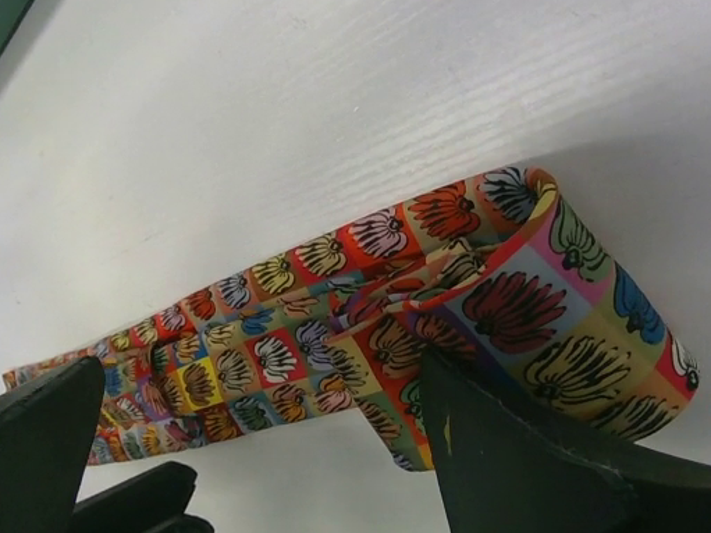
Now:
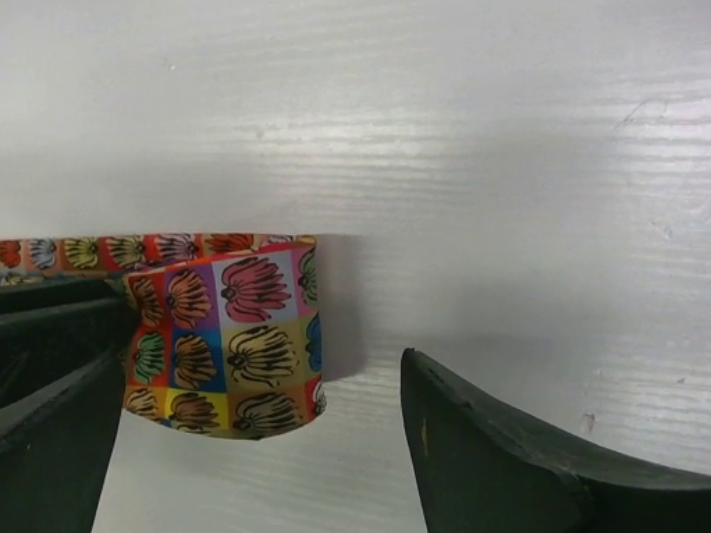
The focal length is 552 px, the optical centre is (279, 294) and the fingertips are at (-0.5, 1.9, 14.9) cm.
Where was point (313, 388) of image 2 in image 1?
[671, 361]
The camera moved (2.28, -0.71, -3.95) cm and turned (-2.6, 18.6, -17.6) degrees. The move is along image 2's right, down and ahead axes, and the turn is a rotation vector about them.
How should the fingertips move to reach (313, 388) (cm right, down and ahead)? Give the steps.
In image 1: (671, 361)
Lens distortion: small
Corrected for the turn = (671, 361) rotated by (2.6, -18.6, 17.6) degrees = (418, 401)
Parallax in x = 418 - 313 = 105 px
Pixels from centre = 418 - 279 = 139 px
Depth = (focal length * move right - pixels from centre * move ahead) / parallax = (552 * 2.28 - 139 * (-3.95)) / 105 = (1258.56 - (-549.05)) / 105 = 1807.61 / 105 = 17.2 cm
Right of the camera = (x - centre x) * depth / focal length = (313 - 279) * 17.2 / 552 = 1.1 cm
Down from the camera = (y - centre y) * depth / focal length = (388 - 294) * 17.2 / 552 = 2.9 cm
Offset = (right, down, depth) - fingertips = (1.1, 2.9, 17.2) - (-0.5, 1.9, 14.9) = (1.6, 1.0, 2.3) cm
Would closing now pinch that exact spot? no
